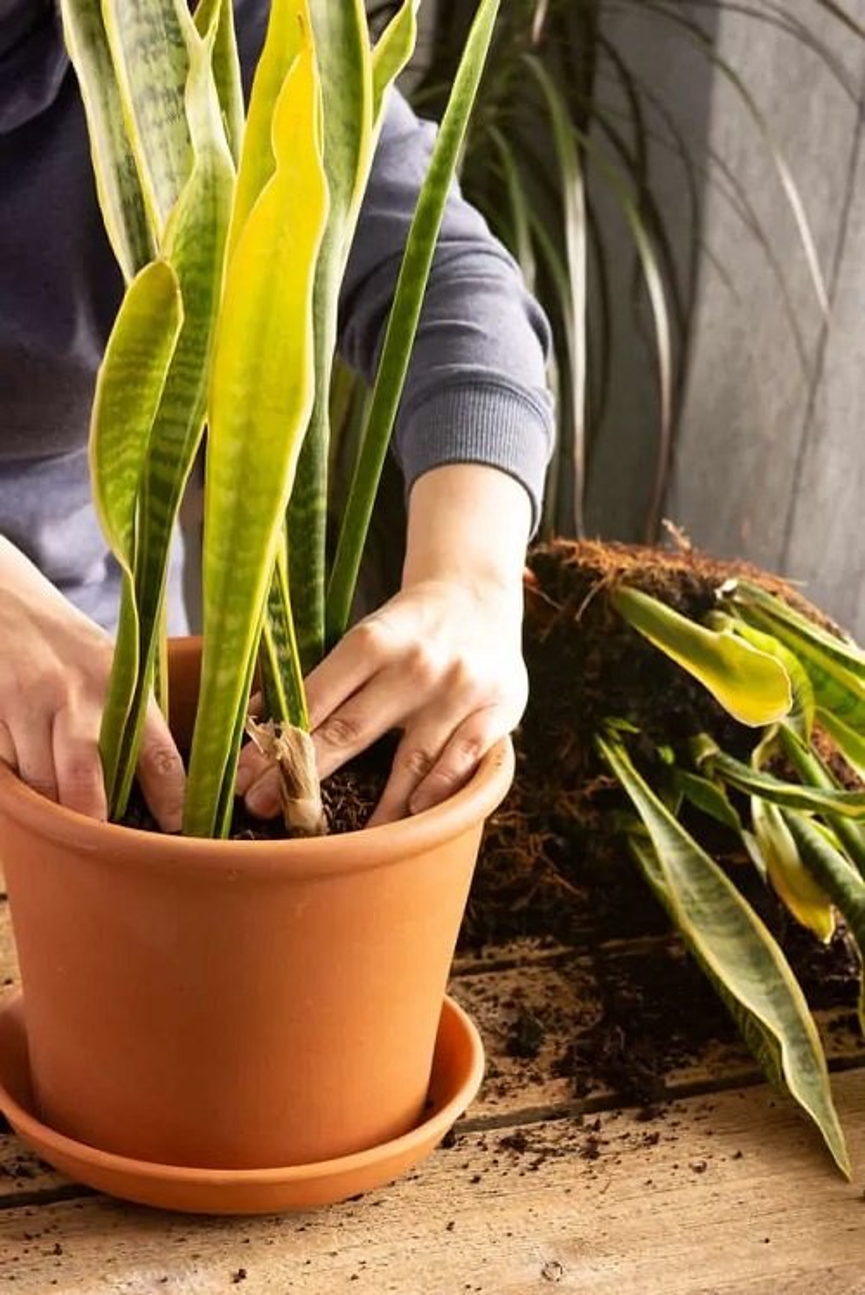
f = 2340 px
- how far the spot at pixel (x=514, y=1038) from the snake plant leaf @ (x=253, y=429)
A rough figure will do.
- It comes to 2 feet.
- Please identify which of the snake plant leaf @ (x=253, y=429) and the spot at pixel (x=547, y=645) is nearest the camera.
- The snake plant leaf @ (x=253, y=429) is closer.
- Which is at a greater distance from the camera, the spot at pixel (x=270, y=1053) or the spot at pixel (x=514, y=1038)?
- Looks like the spot at pixel (x=514, y=1038).
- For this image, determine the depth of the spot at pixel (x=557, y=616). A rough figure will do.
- The depth is 6 feet.
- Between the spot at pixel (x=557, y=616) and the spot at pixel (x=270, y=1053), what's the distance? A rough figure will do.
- roughly 2 feet
